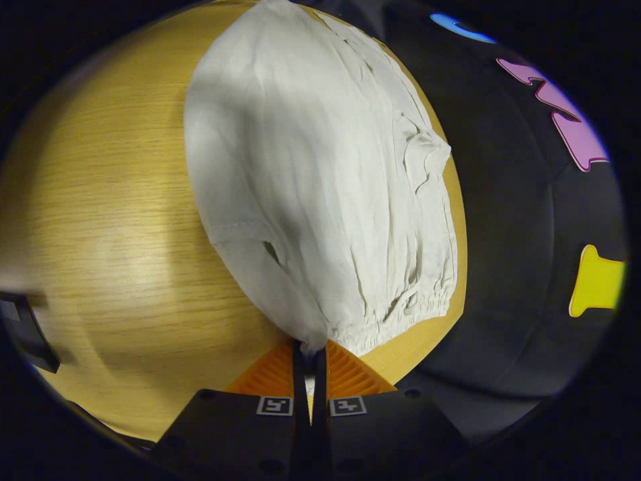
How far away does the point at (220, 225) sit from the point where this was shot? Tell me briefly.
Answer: The point at (220, 225) sits 3.7 in from the camera.
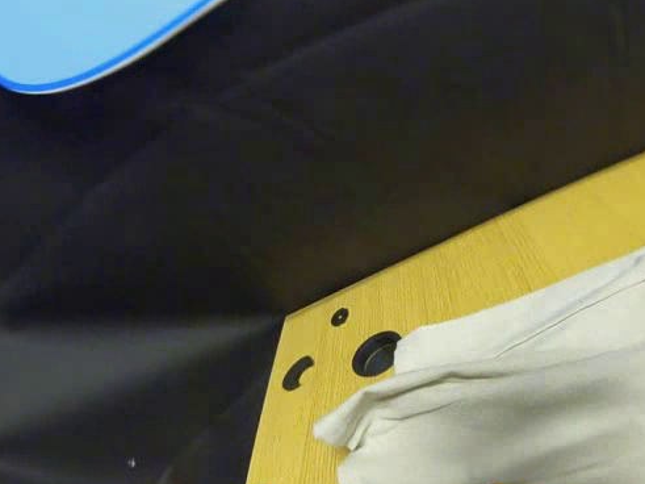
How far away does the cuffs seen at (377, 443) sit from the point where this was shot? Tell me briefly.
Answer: The cuffs seen at (377, 443) sits 10.2 in from the camera.
